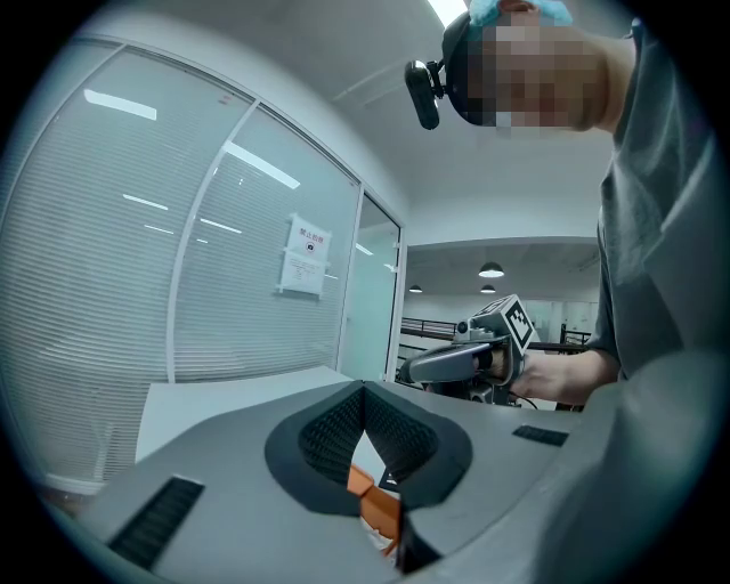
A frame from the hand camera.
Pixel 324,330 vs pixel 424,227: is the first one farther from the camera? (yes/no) no
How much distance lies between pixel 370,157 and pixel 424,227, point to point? around 1.13m
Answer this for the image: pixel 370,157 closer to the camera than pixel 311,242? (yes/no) no
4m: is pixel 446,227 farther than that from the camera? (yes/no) no
